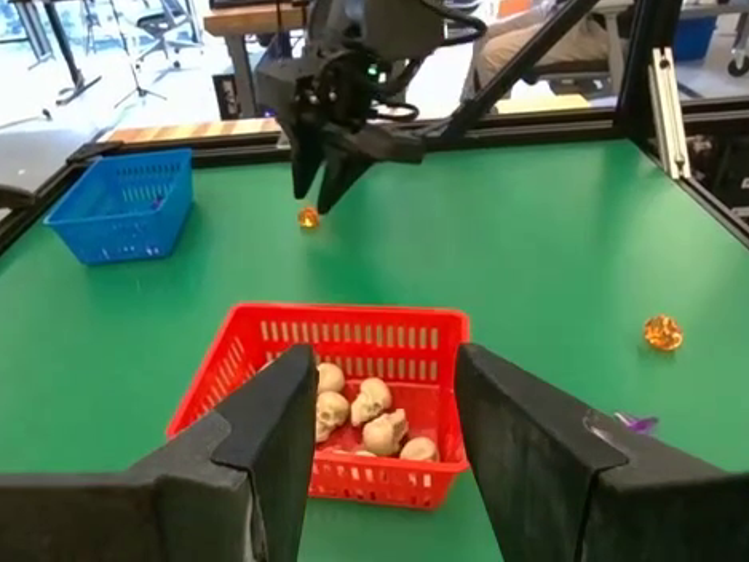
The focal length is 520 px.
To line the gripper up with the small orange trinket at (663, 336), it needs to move 21 cm right.
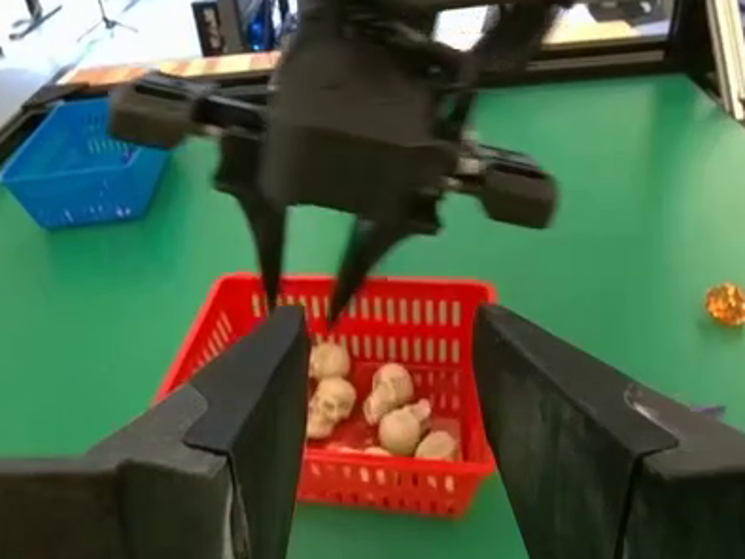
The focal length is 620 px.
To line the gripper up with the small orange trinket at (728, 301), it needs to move 21 cm right.
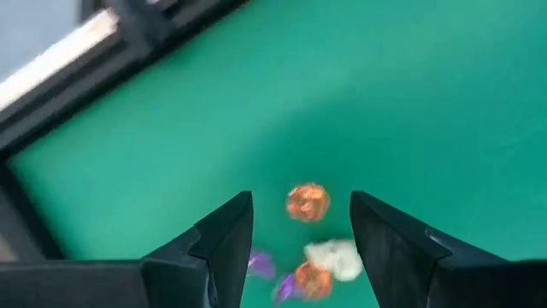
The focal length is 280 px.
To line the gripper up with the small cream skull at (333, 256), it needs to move 2 cm right.
